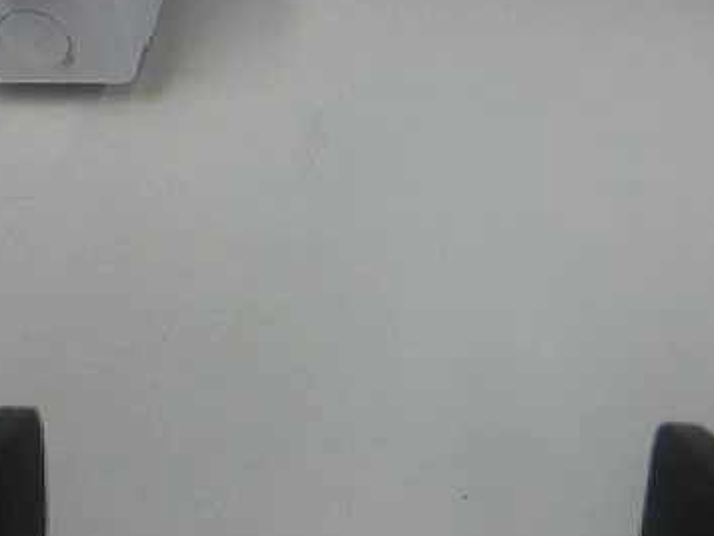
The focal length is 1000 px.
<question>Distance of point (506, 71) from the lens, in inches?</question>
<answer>Its depth is about 21.5 in.</answer>
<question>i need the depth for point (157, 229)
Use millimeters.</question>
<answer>478 mm, roughly.</answer>
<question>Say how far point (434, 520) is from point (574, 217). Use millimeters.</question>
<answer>Straight line: 170 mm.</answer>
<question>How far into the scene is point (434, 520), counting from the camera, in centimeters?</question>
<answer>Approximately 38.0 cm.</answer>
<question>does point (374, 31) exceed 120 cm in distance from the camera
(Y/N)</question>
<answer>N</answer>
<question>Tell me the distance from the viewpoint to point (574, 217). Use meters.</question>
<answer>Around 0.476 m.</answer>
